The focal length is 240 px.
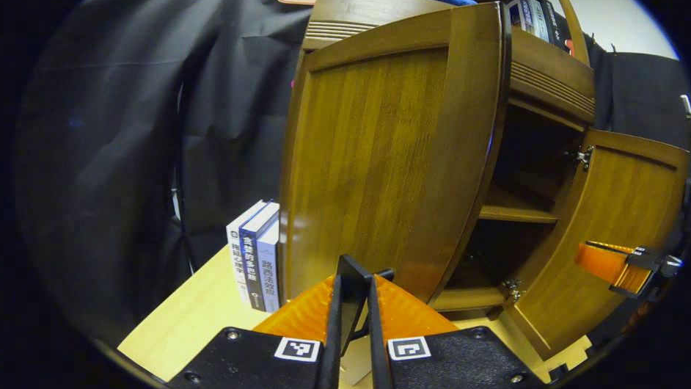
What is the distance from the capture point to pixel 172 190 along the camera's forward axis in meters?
0.575

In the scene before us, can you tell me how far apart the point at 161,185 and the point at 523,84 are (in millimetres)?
853

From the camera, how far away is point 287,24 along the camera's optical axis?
0.514 metres

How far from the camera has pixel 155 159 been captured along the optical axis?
1.490 ft

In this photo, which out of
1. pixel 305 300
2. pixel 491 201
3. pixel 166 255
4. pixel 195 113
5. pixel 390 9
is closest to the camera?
pixel 305 300

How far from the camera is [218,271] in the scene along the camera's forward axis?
1.832 ft

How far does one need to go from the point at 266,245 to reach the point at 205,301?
271mm

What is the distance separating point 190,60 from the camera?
1.341 feet

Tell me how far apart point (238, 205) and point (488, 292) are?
80.7 cm

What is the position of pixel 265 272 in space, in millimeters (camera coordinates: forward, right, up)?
(428, -160, -180)

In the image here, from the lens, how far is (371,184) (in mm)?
186

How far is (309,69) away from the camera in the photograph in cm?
26.6

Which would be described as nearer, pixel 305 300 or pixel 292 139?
pixel 305 300

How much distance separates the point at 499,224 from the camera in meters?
0.574

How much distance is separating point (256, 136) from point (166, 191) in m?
0.343

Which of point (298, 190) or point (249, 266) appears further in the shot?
point (249, 266)

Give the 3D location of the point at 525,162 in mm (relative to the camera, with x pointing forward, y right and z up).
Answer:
(457, 450, 76)
